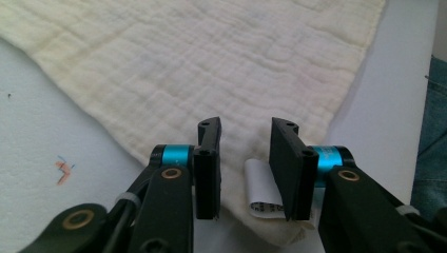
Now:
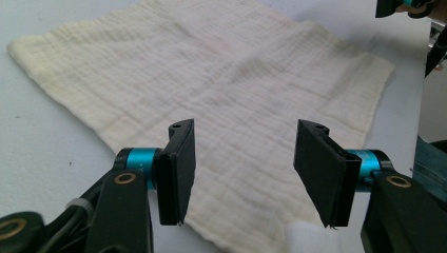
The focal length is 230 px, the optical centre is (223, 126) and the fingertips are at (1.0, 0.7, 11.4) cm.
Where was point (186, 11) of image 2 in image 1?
out of view
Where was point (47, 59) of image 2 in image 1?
out of view
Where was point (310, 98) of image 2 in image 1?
[297, 10]
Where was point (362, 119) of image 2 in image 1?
[362, 31]
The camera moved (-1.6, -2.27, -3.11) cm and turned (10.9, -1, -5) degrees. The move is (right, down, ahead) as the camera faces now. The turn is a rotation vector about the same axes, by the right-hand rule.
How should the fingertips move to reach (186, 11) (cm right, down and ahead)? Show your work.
Match in image 1: out of view, so can't triangulate
Depth ≈ 29.4 cm
Right of the camera ≈ -4.9 cm
Down from the camera ≈ -14.9 cm
From the fingertips = (right, down, depth) - fingertips = (-4.9, -14.9, 29.4) - (1.0, 0.7, 11.4) = (-5.9, -15.6, 18.0) cm
Between the fingers? no
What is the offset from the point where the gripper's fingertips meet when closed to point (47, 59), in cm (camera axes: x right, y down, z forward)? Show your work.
Match in image 1: out of view, so can't triangulate
Depth ≈ 20.2 cm
Right of the camera ≈ -15.7 cm
Down from the camera ≈ -6.0 cm
From the fingertips = (right, down, depth) - fingertips = (-15.7, -6.0, 20.2) - (1.0, 0.7, 11.4) = (-16.7, -6.7, 8.8) cm
Between the fingers? no
